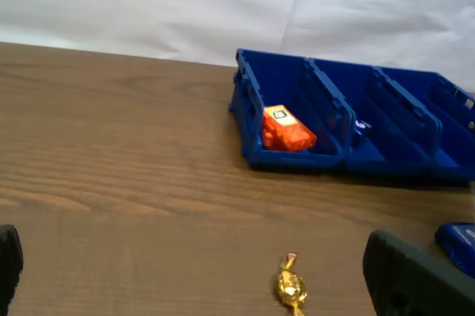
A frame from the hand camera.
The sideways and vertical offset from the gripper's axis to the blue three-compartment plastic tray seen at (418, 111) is 243 mm to the right and 96 mm down.
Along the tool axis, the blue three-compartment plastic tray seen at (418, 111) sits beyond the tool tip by 306 mm.
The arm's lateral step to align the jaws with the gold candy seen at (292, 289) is 72 mm to the right.
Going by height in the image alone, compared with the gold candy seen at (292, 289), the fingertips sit higher.
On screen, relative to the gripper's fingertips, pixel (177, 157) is higher.
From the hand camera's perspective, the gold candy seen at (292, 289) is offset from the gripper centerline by 157 mm down.
